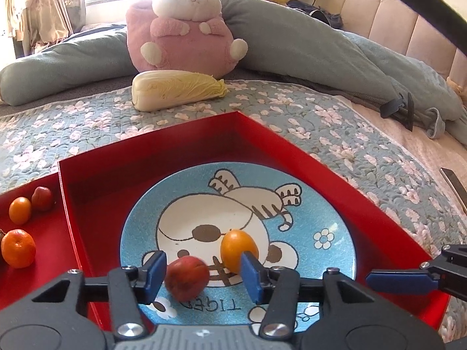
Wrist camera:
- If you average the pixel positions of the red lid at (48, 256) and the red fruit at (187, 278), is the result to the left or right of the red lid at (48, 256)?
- Right
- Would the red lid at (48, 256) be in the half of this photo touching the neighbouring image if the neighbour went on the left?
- Yes
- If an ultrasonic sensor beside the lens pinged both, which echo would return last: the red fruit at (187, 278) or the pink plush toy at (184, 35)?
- The pink plush toy
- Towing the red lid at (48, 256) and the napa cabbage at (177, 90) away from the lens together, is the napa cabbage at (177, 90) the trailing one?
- No
